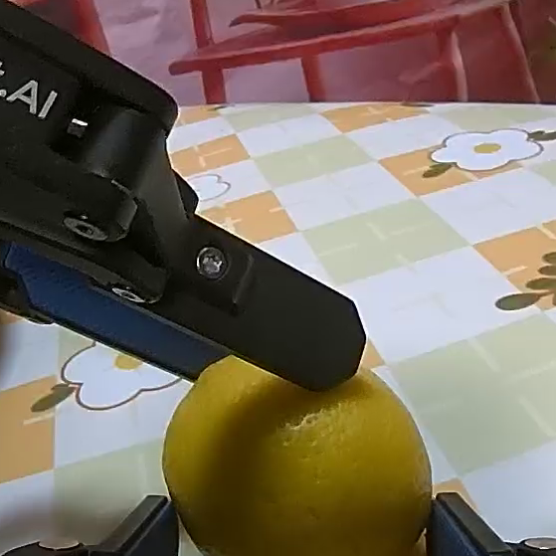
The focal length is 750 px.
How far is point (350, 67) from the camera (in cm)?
89.9
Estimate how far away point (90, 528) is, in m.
0.20
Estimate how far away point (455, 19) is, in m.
0.89
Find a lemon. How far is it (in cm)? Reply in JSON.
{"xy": [304, 494], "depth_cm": 12.2}
